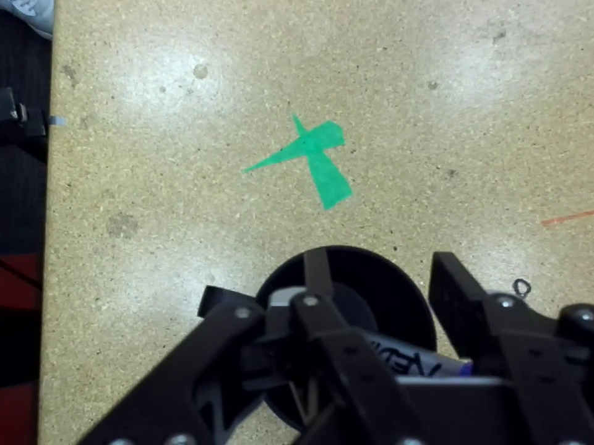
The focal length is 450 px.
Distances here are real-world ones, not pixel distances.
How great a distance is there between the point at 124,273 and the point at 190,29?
18.4 centimetres

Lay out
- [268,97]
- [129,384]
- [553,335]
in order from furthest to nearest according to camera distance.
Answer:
1. [268,97]
2. [129,384]
3. [553,335]

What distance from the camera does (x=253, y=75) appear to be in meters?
0.332

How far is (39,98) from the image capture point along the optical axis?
1085 millimetres

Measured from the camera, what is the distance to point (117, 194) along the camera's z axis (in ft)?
0.984

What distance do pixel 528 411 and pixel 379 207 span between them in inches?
9.54

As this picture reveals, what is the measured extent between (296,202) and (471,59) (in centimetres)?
18.2

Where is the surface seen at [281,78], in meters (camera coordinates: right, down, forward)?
(-0.011, -0.106, 0.334)

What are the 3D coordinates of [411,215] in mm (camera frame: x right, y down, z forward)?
(79, -5, 315)

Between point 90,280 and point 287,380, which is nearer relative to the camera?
point 287,380

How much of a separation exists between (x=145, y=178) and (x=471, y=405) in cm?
26.3

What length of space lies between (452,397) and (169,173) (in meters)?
0.255

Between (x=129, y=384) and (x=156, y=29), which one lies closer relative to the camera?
(x=129, y=384)

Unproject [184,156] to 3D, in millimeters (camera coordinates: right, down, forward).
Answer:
(-77, -45, 311)

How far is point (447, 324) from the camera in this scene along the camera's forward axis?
0.499 feet

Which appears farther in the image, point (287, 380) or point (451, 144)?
point (451, 144)

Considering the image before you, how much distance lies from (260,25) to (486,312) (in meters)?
0.293

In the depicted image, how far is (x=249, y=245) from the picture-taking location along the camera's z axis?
29.9 centimetres

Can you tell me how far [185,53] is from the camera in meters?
0.331

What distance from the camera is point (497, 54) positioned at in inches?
13.99

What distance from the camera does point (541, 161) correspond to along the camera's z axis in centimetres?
33.4

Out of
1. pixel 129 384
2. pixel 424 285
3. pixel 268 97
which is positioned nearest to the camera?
pixel 129 384

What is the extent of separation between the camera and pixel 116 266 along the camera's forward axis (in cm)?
28.8
